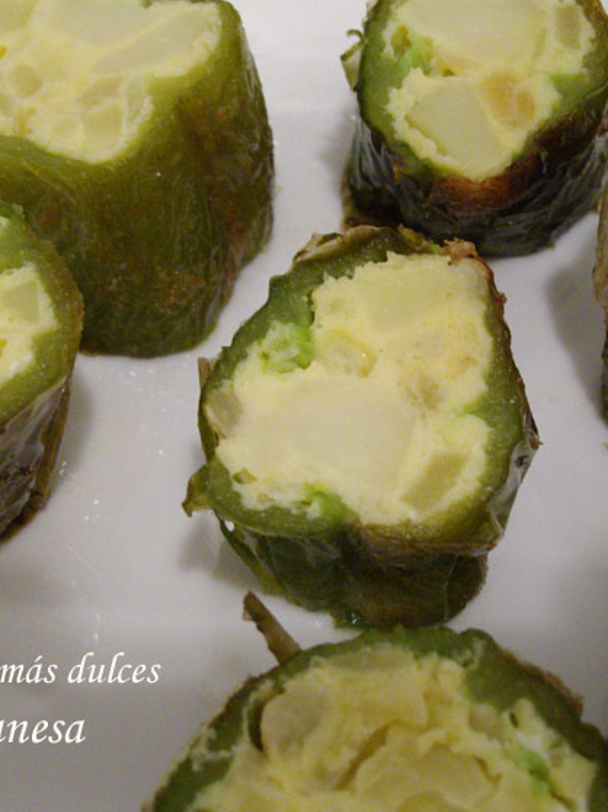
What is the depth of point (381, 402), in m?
0.20
